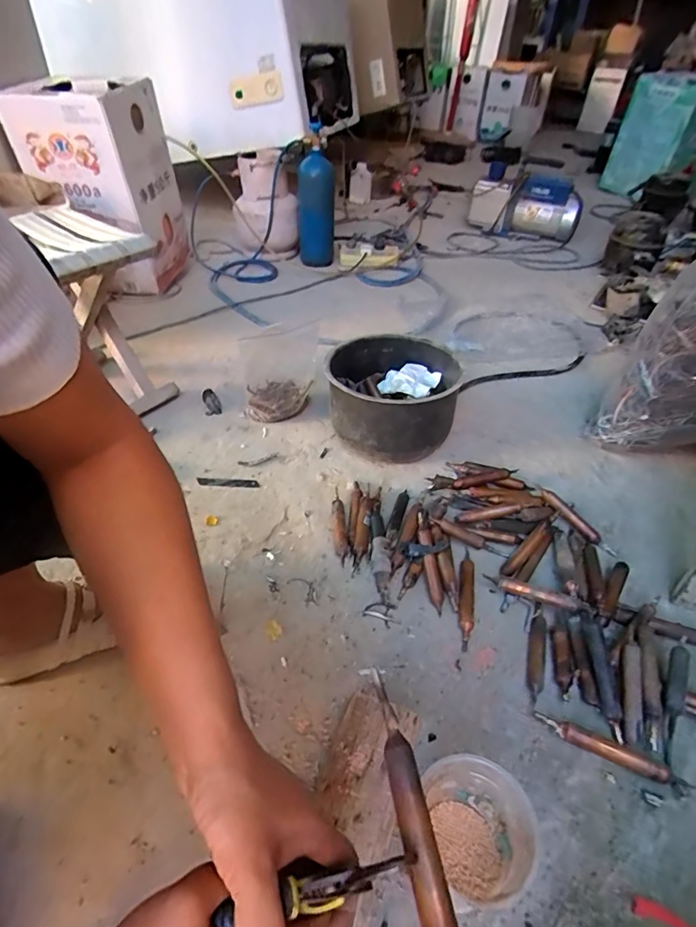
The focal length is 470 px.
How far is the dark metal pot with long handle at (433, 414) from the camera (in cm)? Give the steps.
Edges: (338, 346), (568, 372)
Actual size ≈ 40.6 cm
Apparent size = sqrt((568 - 338)^2 + (372 - 346)^2) = 231 px
Distance from the camera = focal length * actual size / apparent size = 470 * 40.6 / 231 = 82.6 cm
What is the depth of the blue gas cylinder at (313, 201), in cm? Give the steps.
Edges: (315, 148), (315, 268)
Actual size ≈ 35.4 cm
Apparent size = 268 - 148 = 120 px
Distance from the camera = focal length * actual size / apparent size = 470 * 35.4 / 120 = 138.7 cm
